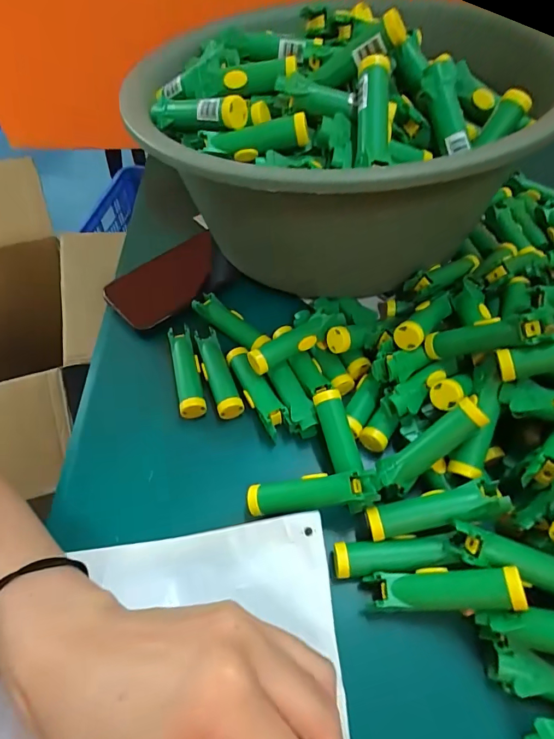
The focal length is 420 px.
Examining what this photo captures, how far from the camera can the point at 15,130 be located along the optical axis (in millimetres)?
557

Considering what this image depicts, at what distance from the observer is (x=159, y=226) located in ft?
1.59

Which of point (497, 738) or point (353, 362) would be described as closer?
point (497, 738)

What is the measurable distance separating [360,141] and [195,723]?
295 mm

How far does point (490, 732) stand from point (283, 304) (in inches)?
12.45

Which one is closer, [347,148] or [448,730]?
[448,730]

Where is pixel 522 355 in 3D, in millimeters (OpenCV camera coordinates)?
(146, -9, 251)

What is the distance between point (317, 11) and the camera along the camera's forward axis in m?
0.32

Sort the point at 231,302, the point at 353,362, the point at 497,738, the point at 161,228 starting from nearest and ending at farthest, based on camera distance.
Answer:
the point at 497,738 → the point at 353,362 → the point at 231,302 → the point at 161,228

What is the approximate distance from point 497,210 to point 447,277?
14.5cm

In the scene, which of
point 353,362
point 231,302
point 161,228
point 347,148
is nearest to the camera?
point 347,148

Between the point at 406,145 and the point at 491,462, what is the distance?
0.22 metres

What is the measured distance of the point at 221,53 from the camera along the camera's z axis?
1.038ft

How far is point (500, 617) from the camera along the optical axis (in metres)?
0.21

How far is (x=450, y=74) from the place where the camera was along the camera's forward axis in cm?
27.7

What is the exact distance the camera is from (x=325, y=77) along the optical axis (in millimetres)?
292

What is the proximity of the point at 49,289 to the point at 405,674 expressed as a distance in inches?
29.24

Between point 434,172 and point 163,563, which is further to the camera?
point 163,563

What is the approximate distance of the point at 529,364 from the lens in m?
0.25

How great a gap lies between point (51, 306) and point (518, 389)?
70.5cm

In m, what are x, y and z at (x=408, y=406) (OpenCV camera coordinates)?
(0.089, 0.025, 0.285)

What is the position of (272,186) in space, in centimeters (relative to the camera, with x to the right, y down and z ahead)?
(-0.3, -10.4, 24.0)

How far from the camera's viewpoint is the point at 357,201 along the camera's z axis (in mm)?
252
